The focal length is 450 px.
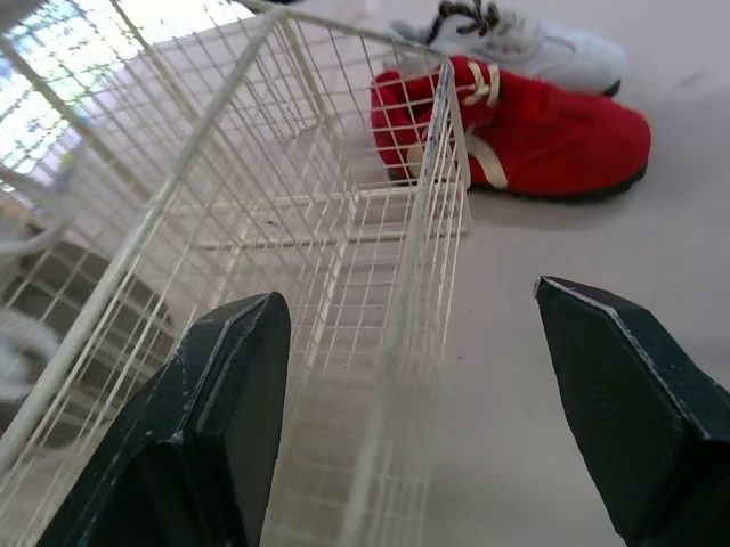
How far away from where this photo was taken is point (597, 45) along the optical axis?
28.0 centimetres

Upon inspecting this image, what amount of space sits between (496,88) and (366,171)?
10.8 centimetres

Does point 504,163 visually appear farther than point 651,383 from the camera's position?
Yes

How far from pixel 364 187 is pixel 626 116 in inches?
6.44

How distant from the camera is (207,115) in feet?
0.56

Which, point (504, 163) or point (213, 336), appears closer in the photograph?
point (213, 336)

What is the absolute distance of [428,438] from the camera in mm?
203

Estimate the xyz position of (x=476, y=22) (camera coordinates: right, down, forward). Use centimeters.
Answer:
(7.0, -16.1, 29.0)

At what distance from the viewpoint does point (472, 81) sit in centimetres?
26.0

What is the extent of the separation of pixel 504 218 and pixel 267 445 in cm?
22.8

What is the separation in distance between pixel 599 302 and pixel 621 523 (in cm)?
3.5

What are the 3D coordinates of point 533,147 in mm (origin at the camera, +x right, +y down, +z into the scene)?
(94, -70, 256)

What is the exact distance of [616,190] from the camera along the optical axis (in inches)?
10.13

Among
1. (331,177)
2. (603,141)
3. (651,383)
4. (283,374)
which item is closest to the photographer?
(651,383)

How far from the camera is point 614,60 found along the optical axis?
28.1cm

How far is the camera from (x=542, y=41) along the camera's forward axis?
28.2 cm

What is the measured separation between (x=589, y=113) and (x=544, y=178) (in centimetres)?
4.0

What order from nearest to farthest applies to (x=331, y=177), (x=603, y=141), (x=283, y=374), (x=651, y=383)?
(x=651, y=383) → (x=283, y=374) → (x=603, y=141) → (x=331, y=177)

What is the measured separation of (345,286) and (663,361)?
0.22 meters

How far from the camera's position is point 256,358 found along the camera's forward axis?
71 millimetres

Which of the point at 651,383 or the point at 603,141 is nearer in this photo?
the point at 651,383

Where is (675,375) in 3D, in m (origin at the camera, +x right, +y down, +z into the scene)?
(0.043, 0.014, 0.062)

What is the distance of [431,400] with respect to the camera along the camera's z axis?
0.21 meters
